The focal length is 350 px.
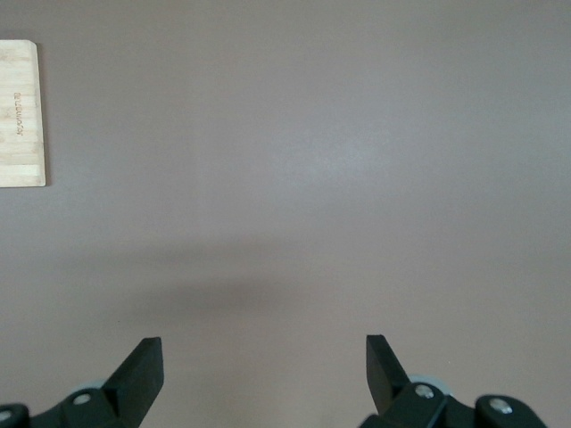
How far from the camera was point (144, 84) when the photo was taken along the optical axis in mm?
586

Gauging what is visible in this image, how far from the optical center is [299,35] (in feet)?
1.917

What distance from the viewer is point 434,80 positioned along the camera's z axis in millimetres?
593

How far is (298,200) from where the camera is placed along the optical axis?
60.3 centimetres

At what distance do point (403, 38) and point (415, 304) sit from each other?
18.32 inches

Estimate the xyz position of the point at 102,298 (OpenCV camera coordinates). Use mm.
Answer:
(-330, 147, 609)

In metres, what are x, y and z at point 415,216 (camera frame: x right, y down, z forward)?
(0.225, 0.001, 0.607)

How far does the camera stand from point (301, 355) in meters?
0.621

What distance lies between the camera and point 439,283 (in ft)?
2.021

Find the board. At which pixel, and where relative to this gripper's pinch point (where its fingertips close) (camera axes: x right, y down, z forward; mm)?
(22, 115), offset (-431, -227, 406)

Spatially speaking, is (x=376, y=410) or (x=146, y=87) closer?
(x=146, y=87)

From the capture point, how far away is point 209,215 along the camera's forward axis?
0.602 metres

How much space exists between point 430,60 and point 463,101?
0.300ft

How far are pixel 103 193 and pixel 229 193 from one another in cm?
21.9

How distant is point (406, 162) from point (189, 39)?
0.427 m

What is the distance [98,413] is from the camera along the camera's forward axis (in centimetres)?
9.8

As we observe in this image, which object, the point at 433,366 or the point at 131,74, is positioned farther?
the point at 433,366
